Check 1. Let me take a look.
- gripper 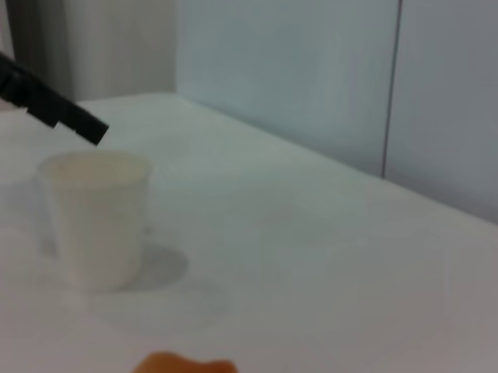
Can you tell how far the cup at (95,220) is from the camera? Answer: 39.4cm
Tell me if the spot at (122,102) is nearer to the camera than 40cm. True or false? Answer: false
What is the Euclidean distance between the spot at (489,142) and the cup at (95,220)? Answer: 35.3cm
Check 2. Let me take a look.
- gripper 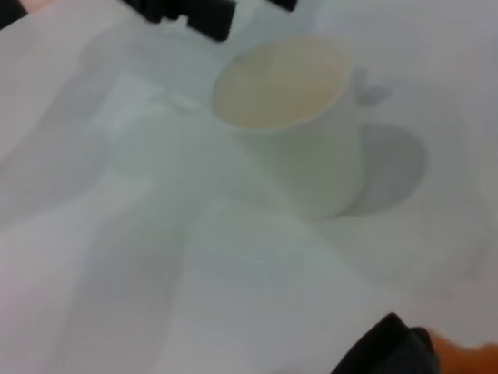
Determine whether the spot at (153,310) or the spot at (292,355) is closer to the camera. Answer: the spot at (292,355)
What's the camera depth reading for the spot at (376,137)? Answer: 33.6cm
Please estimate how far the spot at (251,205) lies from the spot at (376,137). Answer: 8.7cm
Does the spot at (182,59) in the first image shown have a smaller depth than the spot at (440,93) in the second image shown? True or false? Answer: false
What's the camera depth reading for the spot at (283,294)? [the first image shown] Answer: 42.9cm
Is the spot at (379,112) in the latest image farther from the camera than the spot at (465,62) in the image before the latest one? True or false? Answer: false
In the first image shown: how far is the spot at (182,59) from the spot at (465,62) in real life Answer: 48.4cm
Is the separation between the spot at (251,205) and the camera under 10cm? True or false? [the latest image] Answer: false
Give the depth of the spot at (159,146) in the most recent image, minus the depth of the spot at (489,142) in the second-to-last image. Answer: -15.2cm
